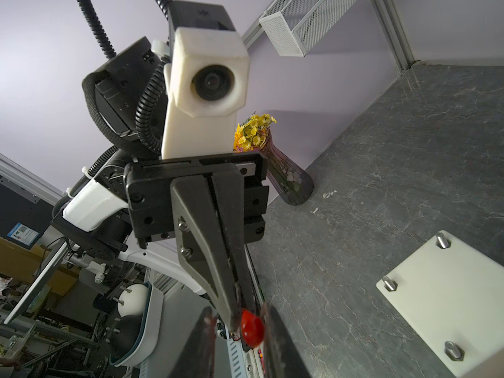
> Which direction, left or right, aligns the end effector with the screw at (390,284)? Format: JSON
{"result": "right"}
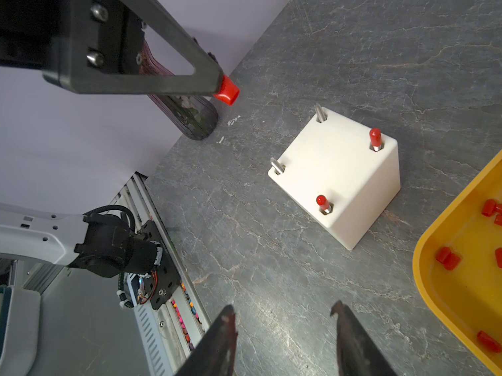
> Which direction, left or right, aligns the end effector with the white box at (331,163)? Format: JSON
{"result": "right"}
